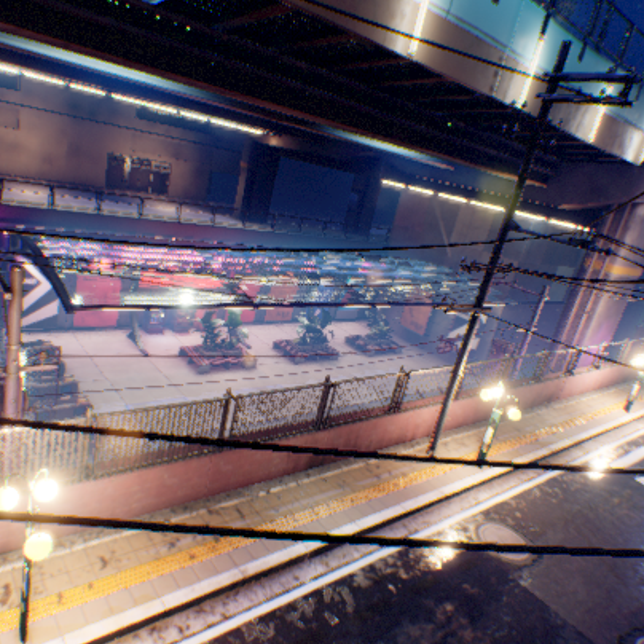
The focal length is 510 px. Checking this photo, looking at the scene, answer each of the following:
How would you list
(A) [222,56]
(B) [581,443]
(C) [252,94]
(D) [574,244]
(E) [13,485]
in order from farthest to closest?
1. (B) [581,443]
2. (C) [252,94]
3. (A) [222,56]
4. (D) [574,244]
5. (E) [13,485]

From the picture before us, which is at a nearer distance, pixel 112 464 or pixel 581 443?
pixel 112 464

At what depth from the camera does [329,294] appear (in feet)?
140

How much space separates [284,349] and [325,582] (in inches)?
1002

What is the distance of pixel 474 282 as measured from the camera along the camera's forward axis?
36.8 meters

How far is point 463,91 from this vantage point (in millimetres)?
15224

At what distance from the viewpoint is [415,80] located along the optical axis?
1423 cm

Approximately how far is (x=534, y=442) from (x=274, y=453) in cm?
921

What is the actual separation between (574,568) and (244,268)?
88.6ft

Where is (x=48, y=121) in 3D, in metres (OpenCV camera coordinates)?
(-23.64, -17.27, 43.16)

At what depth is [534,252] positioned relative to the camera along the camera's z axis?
3777cm

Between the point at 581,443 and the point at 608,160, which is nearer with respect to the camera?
the point at 581,443

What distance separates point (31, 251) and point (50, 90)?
2951 centimetres

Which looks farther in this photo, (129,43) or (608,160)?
(608,160)

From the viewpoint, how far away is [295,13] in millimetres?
11263

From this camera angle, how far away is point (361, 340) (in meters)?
39.2

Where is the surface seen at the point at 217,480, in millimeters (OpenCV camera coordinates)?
(-2063, 3110, 9926)

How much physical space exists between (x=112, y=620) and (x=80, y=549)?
1.49 meters

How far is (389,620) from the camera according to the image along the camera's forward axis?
334 inches

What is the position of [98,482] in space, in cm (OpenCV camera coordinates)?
(-367, 262, 820)

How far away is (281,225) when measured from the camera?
161ft

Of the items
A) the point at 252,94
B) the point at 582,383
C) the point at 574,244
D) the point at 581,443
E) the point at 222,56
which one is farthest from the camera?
the point at 582,383

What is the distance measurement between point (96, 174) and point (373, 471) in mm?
44996
